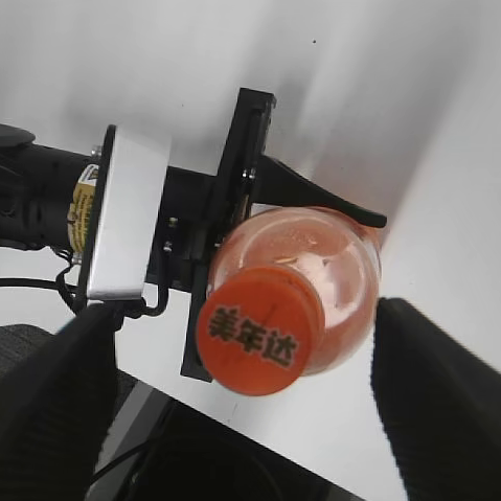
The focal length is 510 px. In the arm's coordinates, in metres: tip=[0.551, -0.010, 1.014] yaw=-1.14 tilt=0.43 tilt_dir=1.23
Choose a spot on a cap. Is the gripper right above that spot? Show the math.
Cap: at (259, 335)
Spot straight below the gripper: (249, 335)
Offset right in the picture ~ 0.002 m
Offset up in the picture ~ 0.000 m
Picture right, in the arm's axes = (cos(yaw), sin(yaw)) = (cos(-1.14), sin(-1.14)) = (0.418, -0.909)
Picture up, in the arm's axes = (-sin(yaw), cos(yaw)) = (0.909, 0.418)
Move = offset right * picture right + offset up * picture up = 0.002 * (0.418, -0.909) + 0.000 * (0.909, 0.418) = (0.001, -0.002) m
Target = tip + move = (0.551, -0.010) + (0.001, -0.002) = (0.552, -0.012) m
Length of the move = sqrt(0.001**2 + (-0.002)**2) = 0.002 m
Lined up (within 0.02 m)? 0.002 < 0.02, so yes
